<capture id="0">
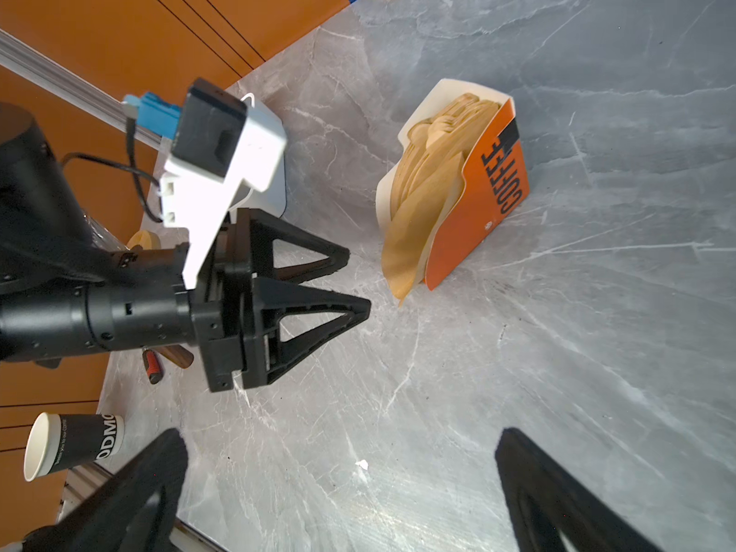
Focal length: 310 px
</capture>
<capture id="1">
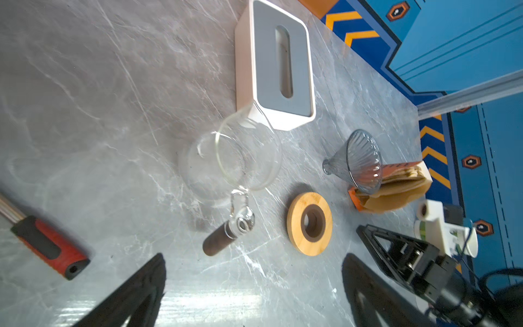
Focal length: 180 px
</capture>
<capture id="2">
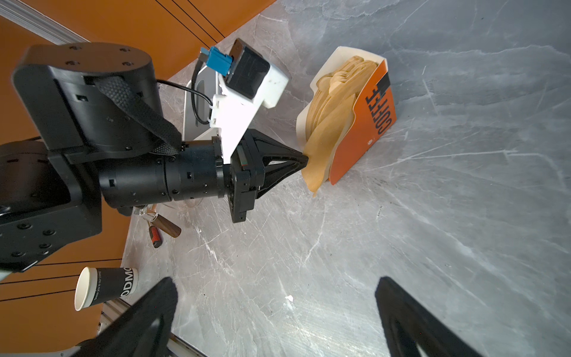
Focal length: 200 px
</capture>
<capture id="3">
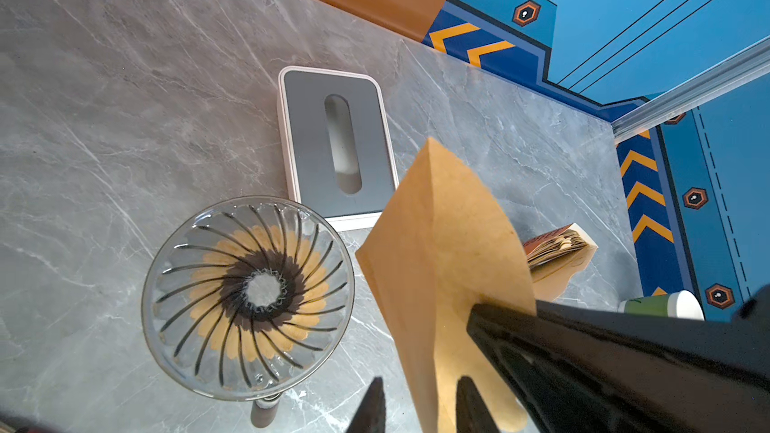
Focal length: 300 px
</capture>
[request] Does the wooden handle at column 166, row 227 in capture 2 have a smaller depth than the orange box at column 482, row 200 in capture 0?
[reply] No
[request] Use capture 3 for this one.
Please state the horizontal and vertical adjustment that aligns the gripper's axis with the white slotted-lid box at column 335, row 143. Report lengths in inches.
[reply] 3.9 inches to the left, 0.1 inches up
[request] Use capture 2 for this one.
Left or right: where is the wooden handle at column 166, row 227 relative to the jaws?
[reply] Left
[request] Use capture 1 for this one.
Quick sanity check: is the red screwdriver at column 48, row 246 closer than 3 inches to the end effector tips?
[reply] No
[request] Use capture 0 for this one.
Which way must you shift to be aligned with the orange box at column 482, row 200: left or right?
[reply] Right
